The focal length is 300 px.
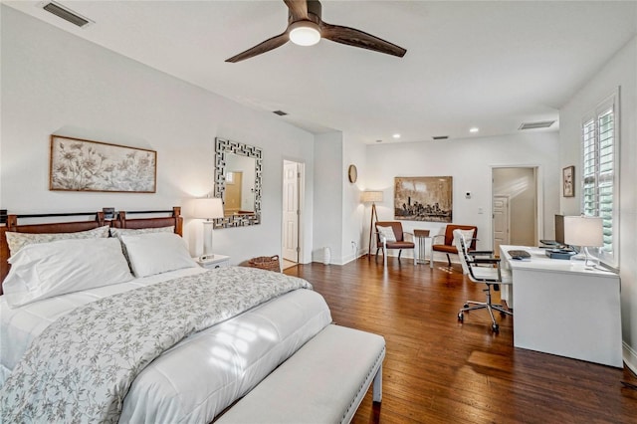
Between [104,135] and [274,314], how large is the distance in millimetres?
2517

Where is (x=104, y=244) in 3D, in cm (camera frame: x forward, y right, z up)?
(244, -176, -27)

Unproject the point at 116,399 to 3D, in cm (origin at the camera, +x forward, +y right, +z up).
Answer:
(119, -81, -75)

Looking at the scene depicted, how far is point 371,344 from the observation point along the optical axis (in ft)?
6.17

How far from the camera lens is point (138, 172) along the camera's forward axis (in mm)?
3191

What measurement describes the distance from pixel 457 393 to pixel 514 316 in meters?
1.17

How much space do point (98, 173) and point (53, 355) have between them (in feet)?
6.60

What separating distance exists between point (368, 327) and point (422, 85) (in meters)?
2.93

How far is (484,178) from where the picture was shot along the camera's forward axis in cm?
650

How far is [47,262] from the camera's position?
82.2 inches

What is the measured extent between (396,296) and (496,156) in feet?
13.9

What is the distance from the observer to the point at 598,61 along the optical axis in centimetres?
299

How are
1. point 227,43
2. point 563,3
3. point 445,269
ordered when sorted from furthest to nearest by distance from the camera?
point 445,269
point 227,43
point 563,3

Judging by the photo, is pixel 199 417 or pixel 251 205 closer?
pixel 199 417

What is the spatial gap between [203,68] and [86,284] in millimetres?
2416

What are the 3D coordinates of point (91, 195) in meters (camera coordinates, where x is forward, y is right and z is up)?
(2.83, -2.16, 0.16)

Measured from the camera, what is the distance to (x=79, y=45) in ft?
8.92

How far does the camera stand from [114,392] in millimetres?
1186

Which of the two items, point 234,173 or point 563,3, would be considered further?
point 234,173

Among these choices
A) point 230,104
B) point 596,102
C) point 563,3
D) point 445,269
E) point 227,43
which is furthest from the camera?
point 445,269

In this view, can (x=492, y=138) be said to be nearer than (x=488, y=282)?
No

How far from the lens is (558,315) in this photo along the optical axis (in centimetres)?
266

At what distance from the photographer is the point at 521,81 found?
3.51m
